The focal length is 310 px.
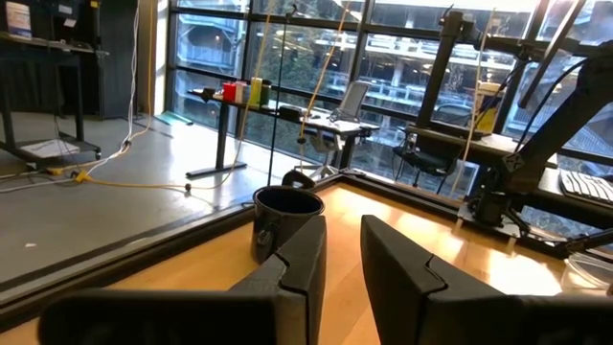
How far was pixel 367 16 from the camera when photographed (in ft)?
10.093

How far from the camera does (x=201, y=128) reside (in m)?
4.170

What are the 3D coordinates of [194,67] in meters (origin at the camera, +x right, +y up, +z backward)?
(-1.480, 1.393, -3.996)

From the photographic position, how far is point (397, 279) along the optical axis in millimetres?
70

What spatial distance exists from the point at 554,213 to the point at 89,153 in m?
3.163

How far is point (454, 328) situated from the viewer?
4.7 centimetres

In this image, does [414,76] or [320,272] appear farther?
[414,76]

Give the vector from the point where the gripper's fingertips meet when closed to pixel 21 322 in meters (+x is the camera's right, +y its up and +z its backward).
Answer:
(-0.268, -0.113, -0.166)

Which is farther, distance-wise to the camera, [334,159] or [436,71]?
[334,159]

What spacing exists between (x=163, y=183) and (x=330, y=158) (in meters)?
1.508

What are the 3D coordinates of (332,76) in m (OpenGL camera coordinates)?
(0.253, 1.064, -3.330)

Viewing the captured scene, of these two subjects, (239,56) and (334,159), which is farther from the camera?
(239,56)

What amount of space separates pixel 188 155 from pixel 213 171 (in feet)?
1.848

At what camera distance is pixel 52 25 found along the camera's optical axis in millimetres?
2247

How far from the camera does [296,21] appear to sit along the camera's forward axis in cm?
337.1

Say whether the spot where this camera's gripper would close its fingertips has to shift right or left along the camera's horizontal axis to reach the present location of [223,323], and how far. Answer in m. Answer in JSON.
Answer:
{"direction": "left", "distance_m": 0.020}

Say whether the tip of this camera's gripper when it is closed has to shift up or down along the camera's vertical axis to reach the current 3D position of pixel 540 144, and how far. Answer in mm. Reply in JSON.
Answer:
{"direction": "up", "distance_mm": 79}

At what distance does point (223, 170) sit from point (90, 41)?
147.0 centimetres

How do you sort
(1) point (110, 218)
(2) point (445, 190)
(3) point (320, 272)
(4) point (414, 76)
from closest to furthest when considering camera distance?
(3) point (320, 272) → (1) point (110, 218) → (2) point (445, 190) → (4) point (414, 76)

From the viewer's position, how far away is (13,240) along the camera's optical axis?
1.618 meters

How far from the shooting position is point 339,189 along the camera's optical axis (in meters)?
0.799

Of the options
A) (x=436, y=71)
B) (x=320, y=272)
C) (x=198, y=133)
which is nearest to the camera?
(x=320, y=272)

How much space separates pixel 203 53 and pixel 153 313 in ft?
14.316

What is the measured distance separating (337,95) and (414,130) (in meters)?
2.352

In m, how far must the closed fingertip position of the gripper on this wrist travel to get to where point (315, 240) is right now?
0.028

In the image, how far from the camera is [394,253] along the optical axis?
0.075 meters

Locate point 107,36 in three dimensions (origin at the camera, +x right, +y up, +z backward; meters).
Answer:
(-2.177, 1.494, -3.314)
